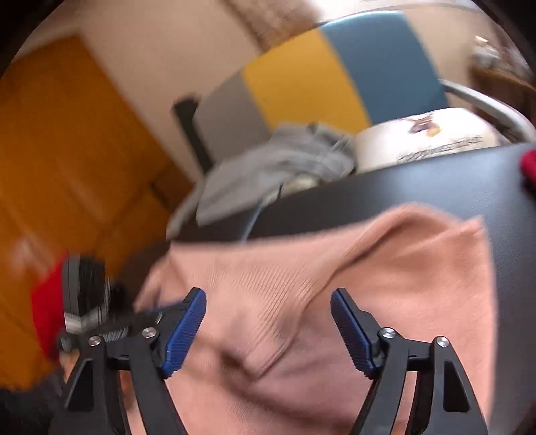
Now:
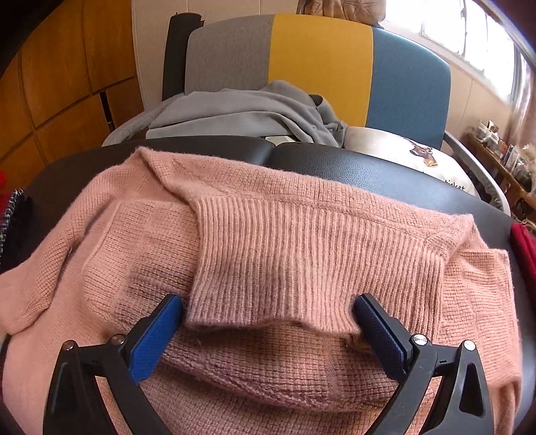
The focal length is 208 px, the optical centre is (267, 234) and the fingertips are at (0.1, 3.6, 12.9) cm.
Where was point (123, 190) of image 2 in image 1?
[165, 280]
